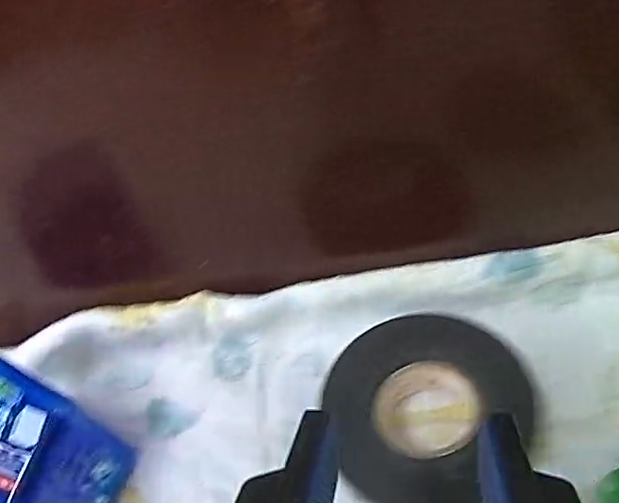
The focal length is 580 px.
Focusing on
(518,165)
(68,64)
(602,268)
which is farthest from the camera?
(602,268)

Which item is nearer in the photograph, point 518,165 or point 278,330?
point 518,165

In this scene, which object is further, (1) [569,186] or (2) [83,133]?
(1) [569,186]

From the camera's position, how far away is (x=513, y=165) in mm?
181

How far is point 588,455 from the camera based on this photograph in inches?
7.04

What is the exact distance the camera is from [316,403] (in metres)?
0.206

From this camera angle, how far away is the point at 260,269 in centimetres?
21.4

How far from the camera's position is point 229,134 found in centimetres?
16.7

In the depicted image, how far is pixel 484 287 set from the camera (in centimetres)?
21.4

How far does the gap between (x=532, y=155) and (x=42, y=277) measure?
184 millimetres

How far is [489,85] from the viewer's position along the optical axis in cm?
15.7

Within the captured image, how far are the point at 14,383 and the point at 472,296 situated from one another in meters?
0.175

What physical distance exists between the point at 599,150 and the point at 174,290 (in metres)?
0.164

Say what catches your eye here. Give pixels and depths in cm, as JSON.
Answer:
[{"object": "dark wooden board", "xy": [376, 65], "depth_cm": 15.2}, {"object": "blue case", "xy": [28, 483], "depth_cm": 16.1}, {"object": "black tape roll", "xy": [433, 347], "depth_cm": 20.1}]

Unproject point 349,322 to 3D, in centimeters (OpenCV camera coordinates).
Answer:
(1.5, 2.7, 21.9)

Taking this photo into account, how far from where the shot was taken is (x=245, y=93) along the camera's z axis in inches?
6.19

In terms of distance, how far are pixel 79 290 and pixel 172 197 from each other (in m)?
0.065

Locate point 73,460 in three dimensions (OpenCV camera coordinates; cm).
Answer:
(-8.3, 6.9, 17.8)
